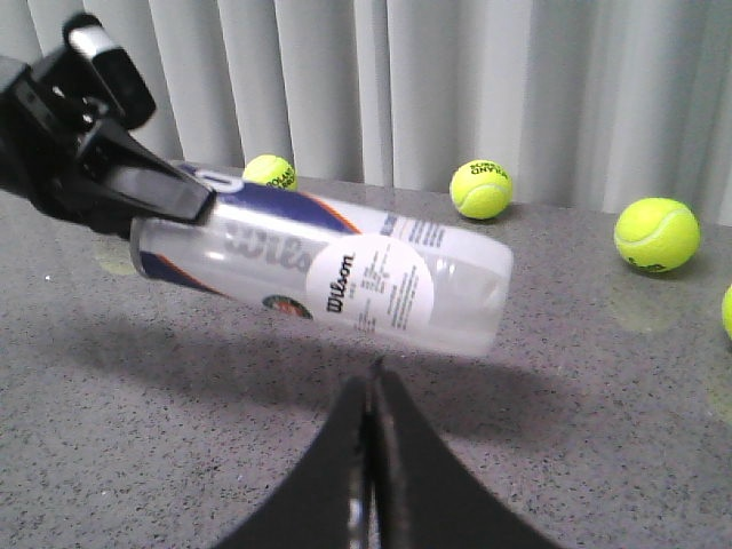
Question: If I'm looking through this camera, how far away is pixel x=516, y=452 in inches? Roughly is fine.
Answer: 13 inches.

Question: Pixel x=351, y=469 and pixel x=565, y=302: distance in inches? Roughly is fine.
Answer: 18 inches.

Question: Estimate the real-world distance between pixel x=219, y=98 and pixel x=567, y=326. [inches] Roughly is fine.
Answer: 25 inches.

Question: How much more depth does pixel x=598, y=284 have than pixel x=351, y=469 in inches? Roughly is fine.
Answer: 17 inches.

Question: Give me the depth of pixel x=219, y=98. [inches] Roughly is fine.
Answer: 34 inches.

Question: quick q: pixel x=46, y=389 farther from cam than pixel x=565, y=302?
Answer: No.

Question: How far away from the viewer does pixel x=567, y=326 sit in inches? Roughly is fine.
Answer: 18 inches.

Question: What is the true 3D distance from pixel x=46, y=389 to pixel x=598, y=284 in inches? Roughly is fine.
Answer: 18 inches.

